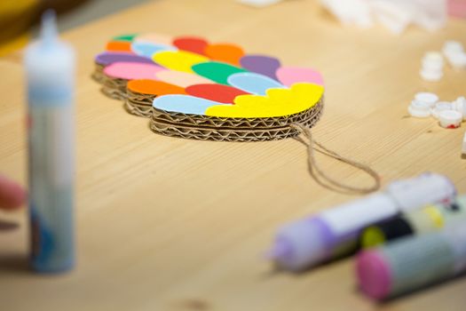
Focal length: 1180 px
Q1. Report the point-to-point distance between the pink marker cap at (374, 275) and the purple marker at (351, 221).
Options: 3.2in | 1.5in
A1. 1.5in

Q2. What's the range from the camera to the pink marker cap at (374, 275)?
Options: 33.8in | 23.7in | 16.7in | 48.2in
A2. 23.7in

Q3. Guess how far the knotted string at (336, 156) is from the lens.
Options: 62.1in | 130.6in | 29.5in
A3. 29.5in

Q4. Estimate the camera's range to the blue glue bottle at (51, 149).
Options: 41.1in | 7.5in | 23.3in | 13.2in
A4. 23.3in

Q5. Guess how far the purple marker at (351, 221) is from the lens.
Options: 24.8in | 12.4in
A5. 24.8in

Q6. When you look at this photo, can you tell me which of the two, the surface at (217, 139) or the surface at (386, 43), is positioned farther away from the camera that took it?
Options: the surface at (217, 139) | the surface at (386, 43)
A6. the surface at (386, 43)

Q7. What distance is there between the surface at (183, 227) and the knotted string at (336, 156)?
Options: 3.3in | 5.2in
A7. 5.2in

